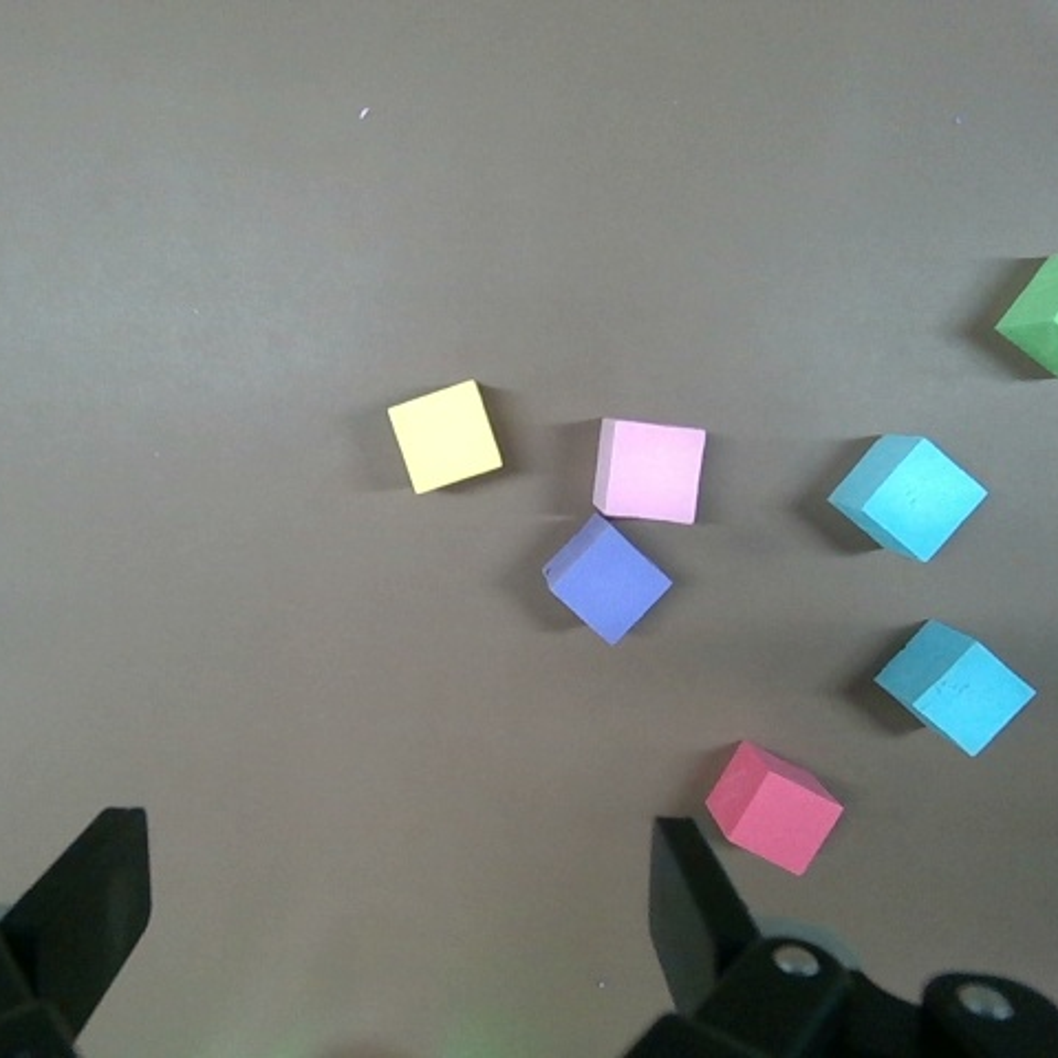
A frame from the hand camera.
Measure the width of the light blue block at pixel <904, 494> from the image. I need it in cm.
around 7.8 cm

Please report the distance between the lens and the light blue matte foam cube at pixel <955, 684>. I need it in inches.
around 22.8 in

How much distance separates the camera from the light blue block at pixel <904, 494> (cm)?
around 56.1 cm

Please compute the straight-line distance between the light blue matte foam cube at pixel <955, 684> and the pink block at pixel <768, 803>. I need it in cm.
around 15.1 cm

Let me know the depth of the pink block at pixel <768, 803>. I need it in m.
around 0.598 m

